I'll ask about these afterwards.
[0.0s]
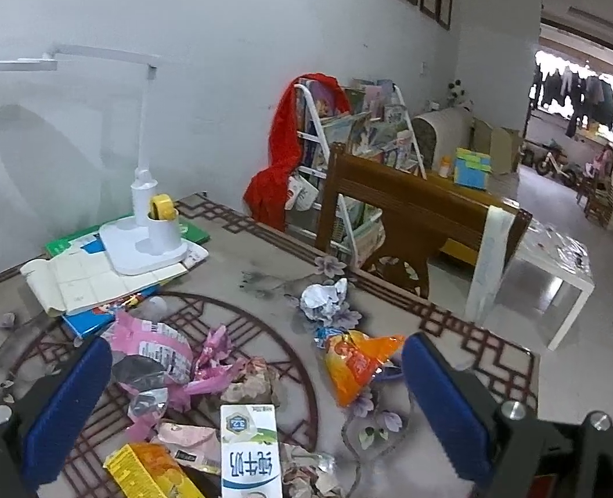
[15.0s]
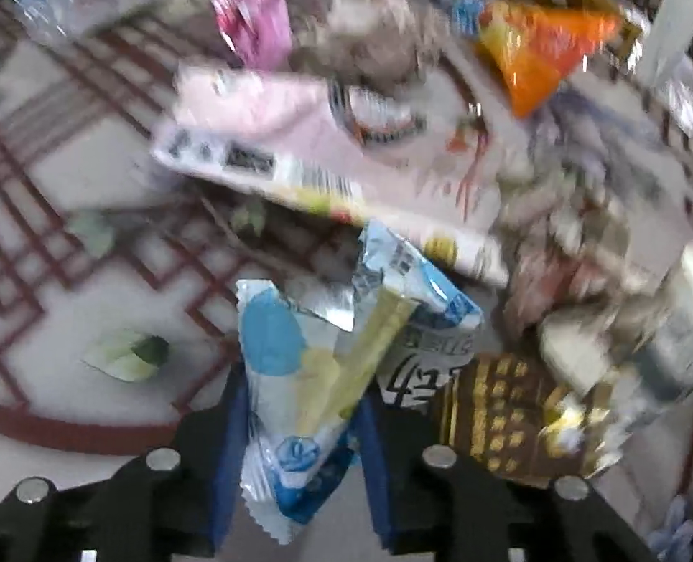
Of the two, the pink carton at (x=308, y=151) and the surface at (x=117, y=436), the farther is the pink carton at (x=308, y=151).
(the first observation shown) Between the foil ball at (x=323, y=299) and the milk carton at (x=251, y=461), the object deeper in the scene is the foil ball.
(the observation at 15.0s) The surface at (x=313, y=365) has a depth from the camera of 10.6 centimeters.
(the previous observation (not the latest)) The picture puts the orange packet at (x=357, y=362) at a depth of 43.2 centimeters.
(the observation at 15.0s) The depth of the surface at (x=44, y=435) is 12.9 centimeters.
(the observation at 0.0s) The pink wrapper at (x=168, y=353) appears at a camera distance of 35.8 centimeters.
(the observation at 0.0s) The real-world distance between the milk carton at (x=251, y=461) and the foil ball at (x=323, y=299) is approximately 30.2 centimeters.
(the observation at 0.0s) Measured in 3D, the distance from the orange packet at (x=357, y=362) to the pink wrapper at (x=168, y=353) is 22.7 centimeters.
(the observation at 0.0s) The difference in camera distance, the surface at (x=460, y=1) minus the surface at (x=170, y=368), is 219.1 centimeters.
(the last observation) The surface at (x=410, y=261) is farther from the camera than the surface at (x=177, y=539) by 6.5 centimeters.
